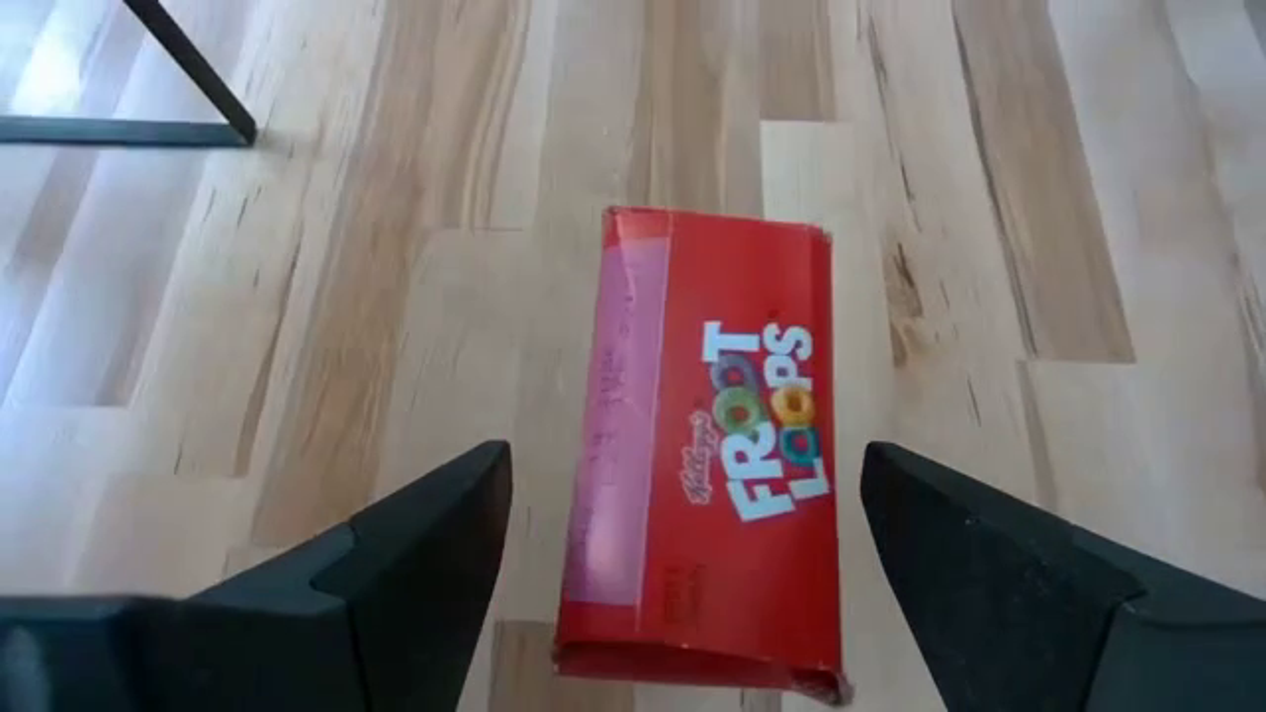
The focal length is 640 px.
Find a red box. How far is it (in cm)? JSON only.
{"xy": [701, 580], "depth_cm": 8.5}
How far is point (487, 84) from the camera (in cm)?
27.0
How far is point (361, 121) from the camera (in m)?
0.26
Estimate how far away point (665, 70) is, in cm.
27.3
